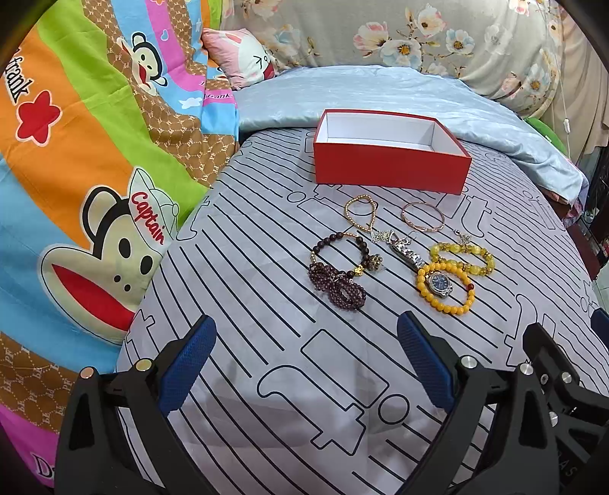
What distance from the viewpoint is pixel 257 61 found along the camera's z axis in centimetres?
78.5

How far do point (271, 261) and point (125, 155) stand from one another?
244 millimetres

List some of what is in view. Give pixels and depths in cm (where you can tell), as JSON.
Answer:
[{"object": "bed sheet", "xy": [235, 267], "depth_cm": 24.8}, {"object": "rose-gold bangle", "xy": [422, 221]}, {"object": "pale yellow bead bracelet", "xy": [463, 259]}, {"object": "orange bead bracelet", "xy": [442, 308]}, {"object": "dark purple bead bracelet", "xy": [338, 267]}, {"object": "thin gold bead bracelet", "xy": [361, 213]}]

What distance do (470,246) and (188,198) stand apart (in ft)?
1.38

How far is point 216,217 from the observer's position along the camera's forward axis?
30.2cm

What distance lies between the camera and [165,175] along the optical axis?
1.012 feet

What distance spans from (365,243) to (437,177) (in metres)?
0.16

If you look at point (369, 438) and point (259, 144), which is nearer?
point (369, 438)

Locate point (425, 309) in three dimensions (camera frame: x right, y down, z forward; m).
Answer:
(0.114, 0.059, 0.196)

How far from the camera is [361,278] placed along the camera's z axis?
22.9 cm

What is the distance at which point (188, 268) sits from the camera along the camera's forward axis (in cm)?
25.0

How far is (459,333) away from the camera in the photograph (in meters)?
0.17

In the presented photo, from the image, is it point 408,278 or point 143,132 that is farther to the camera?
point 143,132

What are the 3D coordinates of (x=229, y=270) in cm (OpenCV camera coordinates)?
(-8.2, 2.6, 24.5)

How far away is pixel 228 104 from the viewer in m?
0.52

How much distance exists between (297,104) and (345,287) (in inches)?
20.04

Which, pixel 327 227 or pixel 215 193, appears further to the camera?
pixel 215 193

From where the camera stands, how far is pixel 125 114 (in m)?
0.24
